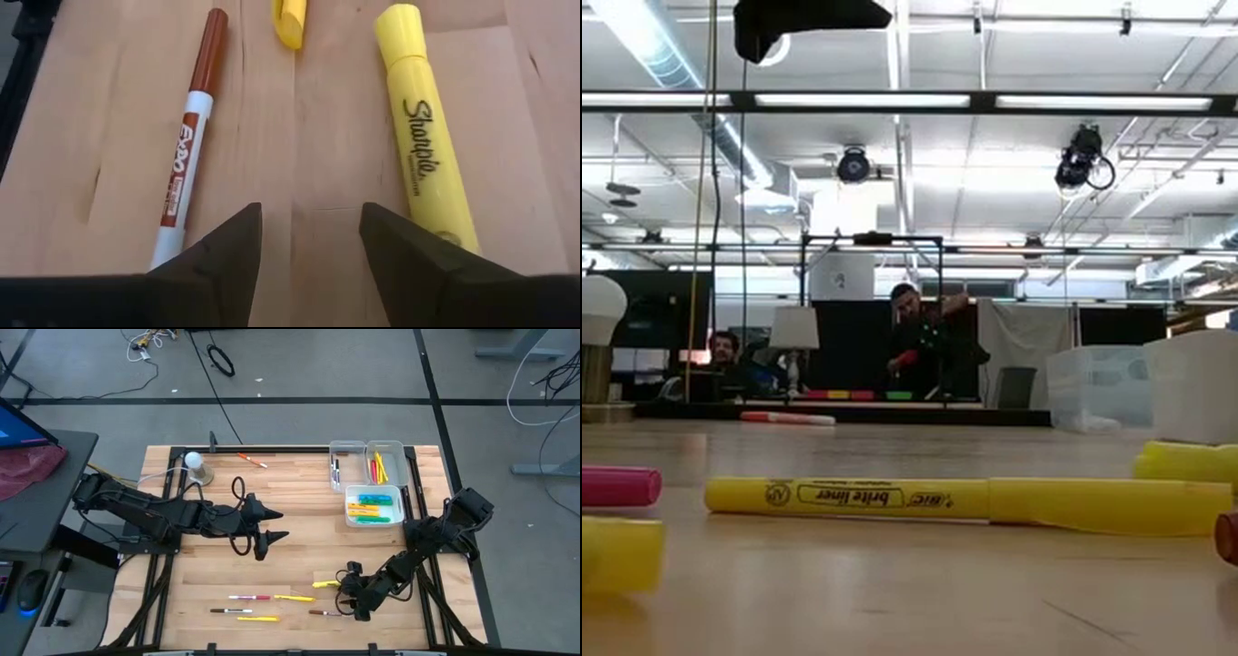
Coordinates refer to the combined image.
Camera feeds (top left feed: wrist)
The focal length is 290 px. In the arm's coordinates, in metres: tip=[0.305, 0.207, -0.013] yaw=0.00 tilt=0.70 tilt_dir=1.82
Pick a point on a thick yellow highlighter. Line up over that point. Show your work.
Thick yellow highlighter: at (424, 136)
Where the gripper would land: (316, 216)
Offset right in the picture ≈ 0.037 m
Offset up in the picture ≈ 0.023 m
Picture right, in the arm's axes = (cos(yaw), sin(yaw)) = (cos(0.00), sin(0.00)) = (1.000, 0.000)
Picture up, in the arm's axes = (-sin(yaw), cos(yaw)) = (0.000, 1.000)
Move = offset right × picture right + offset up × picture up = 0.037 × (1.000, 0.000) + 0.023 × (0.000, 1.000) = (0.037, 0.023) m
Goal = tip + move = (0.305, 0.207) + (0.037, 0.023) = (0.342, 0.230) m
Length of the move = √(0.037² + 0.023²) = 0.044 m
Lined up before the move (within 0.02 m)? 0.044 ≥ 0.02, so no
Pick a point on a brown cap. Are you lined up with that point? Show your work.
Brown cap: at (209, 53)
Where the gripper would land: (316, 216)
Offset right in the picture ≈ -0.046 m
Offset up in the picture ≈ 0.073 m
Picture right, in the arm's axes = (cos(yaw), sin(yaw)) = (cos(0.00), sin(0.00)) = (1.000, 0.000)
Picture up, in the arm's axes = (-sin(yaw), cos(yaw)) = (0.000, 1.000)
Move = offset right × picture right + offset up × picture up = -0.046 × (1.000, 0.000) + 0.073 × (0.000, 1.000) = (-0.046, 0.073) m
Goal = tip + move = (0.305, 0.207) + (-0.046, 0.073) = (0.259, 0.280) m
Length of the move = √((-0.046)² + 0.073²) = 0.086 m
Lined up (within 0.02 m)? 0.086 ≥ 0.02, so no
